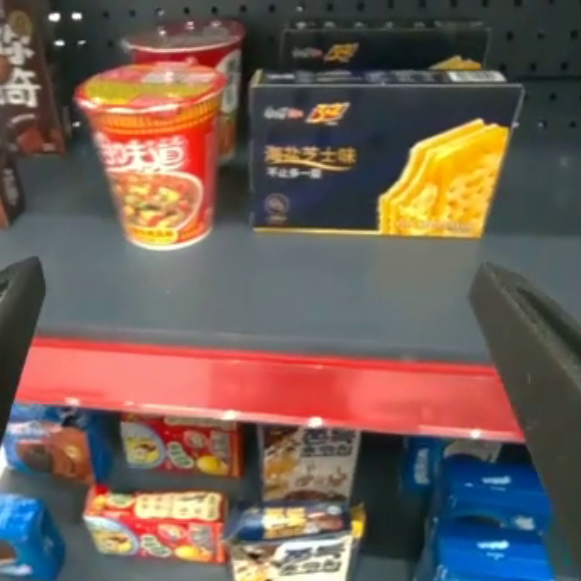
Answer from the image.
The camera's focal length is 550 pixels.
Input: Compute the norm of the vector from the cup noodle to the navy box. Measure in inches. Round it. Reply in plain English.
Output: It comes to 6 in.
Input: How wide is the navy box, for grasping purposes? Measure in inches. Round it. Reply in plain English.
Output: About 4 in.
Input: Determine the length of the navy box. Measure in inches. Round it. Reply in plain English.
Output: It comes to about 6 in.
